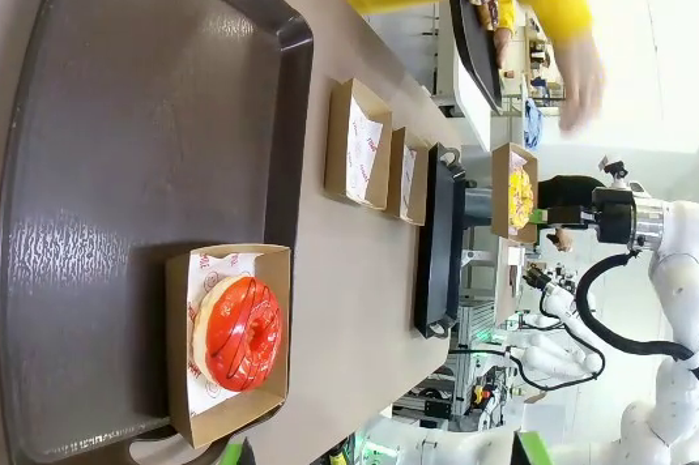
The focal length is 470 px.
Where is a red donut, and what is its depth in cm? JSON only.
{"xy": [239, 325], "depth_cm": 34.3}
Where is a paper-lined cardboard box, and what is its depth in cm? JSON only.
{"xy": [501, 225], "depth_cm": 65.2}
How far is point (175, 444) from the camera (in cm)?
32.9
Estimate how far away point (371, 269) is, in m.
0.686
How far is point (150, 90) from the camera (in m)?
0.281
